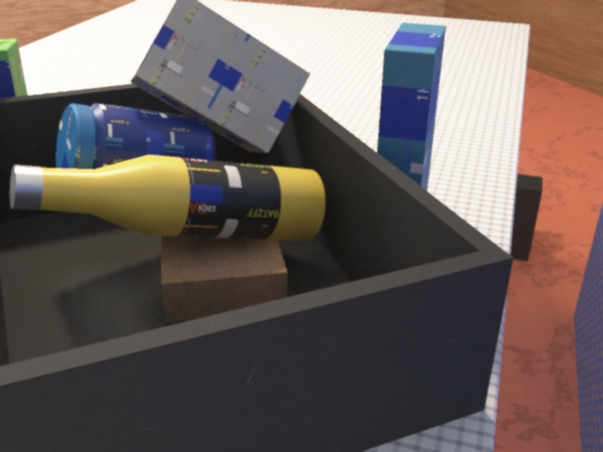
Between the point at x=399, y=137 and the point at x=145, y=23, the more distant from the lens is the point at x=145, y=23.
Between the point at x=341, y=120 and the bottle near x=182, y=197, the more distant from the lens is the point at x=341, y=120.
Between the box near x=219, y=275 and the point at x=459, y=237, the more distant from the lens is the box near x=219, y=275.
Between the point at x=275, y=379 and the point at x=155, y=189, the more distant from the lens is the point at x=155, y=189.
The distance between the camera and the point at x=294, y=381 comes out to 37.9 centimetres.
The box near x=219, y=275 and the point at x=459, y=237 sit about 19.0 centimetres from each other.
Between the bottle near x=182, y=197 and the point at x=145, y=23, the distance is 98.0 centimetres.
